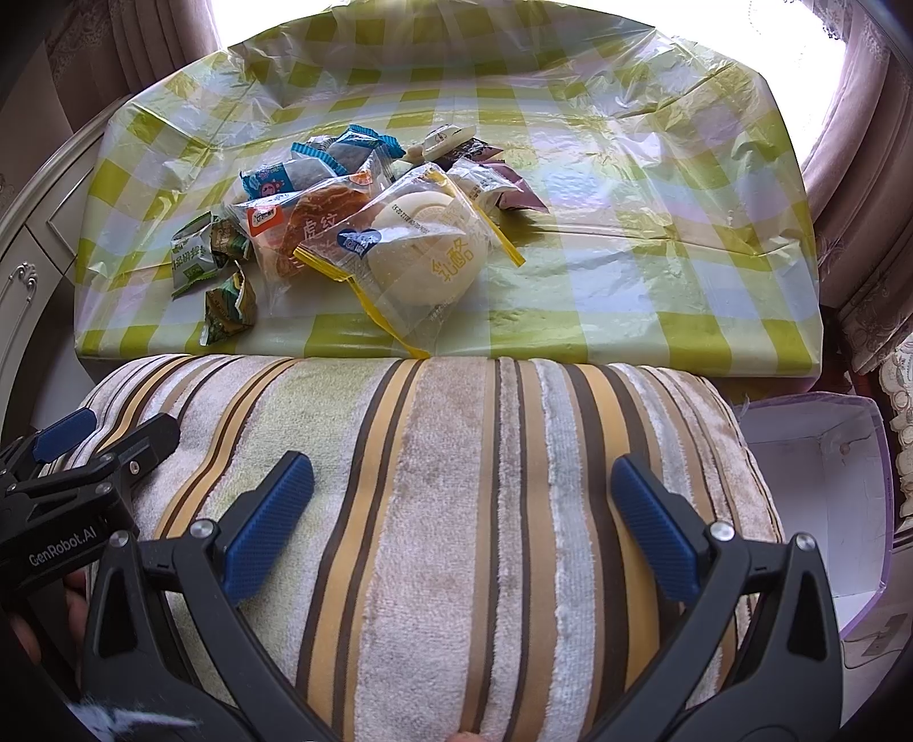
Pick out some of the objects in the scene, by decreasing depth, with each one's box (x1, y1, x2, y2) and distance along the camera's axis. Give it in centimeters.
1. purple snack packet: [434, 137, 503, 171]; 27.3 cm
2. blue snack packet: [349, 124, 406, 159]; 26.0 cm
3. purple snack packet: [479, 160, 549, 213]; 23.7 cm
4. blue snack packet: [240, 143, 348, 200]; 23.0 cm
5. green snack packet: [171, 212, 217, 297]; 23.0 cm
6. green snack packet: [210, 216, 252, 268]; 22.9 cm
7. packaged brown bread: [277, 176, 371, 277]; 19.7 cm
8. green snack packet: [200, 263, 256, 346]; 19.6 cm
9. packaged round bread: [294, 163, 524, 357]; 17.7 cm

